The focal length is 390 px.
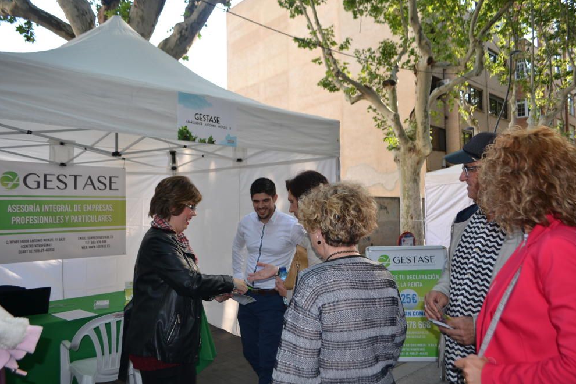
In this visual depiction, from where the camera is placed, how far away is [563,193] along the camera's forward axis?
104 centimetres

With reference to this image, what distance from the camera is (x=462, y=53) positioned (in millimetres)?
12159

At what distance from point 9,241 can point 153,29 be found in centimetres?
471

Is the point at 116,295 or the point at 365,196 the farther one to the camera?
the point at 116,295

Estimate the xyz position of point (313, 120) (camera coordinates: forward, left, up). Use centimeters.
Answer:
(380, -25, 70)

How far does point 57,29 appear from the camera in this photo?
7.27 m

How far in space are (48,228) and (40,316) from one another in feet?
5.52

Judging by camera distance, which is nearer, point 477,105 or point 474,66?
point 474,66

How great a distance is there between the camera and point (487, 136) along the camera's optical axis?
2184 mm

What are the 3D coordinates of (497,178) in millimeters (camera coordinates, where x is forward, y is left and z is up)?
(1149, -614, 40)

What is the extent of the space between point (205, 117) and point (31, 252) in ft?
9.52

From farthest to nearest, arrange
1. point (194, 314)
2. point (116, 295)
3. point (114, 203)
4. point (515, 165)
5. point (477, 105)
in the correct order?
point (477, 105) > point (114, 203) > point (116, 295) > point (194, 314) > point (515, 165)

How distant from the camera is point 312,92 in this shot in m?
18.8

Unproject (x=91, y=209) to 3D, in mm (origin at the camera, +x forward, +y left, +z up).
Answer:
(4941, 2466, -216)

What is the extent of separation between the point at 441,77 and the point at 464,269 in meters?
15.9

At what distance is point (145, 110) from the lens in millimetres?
2845

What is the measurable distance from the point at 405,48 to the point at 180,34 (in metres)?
6.24

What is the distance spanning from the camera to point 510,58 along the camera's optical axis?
340 inches

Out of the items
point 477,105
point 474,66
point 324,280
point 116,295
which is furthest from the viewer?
point 477,105

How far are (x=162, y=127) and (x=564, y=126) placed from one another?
21.0m

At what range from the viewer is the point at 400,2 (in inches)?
360

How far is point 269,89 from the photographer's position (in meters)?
21.0
